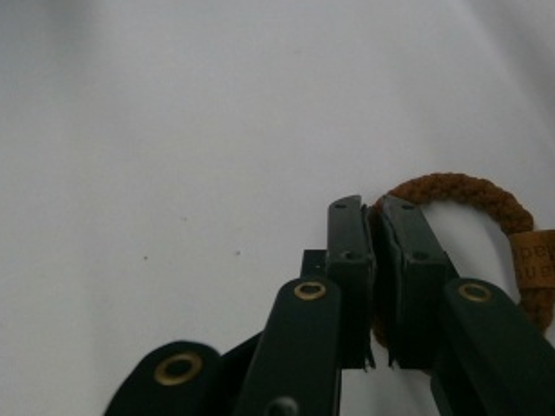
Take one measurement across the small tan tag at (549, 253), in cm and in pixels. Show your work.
Physical size ≈ 1.4 cm
Edge pixels: (547, 230), (553, 286)
Size in pixels = √((553 - 547)² + (286 - 230)²) = 56 px
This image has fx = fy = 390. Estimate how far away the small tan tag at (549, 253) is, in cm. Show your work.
Distance from the camera = focal length × physical size / size in pixels = 390 × 1.4 / 56 = 9.8 cm
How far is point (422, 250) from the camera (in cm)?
7.5
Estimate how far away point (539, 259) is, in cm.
9.4
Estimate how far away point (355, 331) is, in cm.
7.6
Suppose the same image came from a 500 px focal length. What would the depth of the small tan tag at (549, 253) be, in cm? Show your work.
Distance from the camera = focal length × physical size / size in pixels = 500 × 1.4 / 56 = 12.5 cm
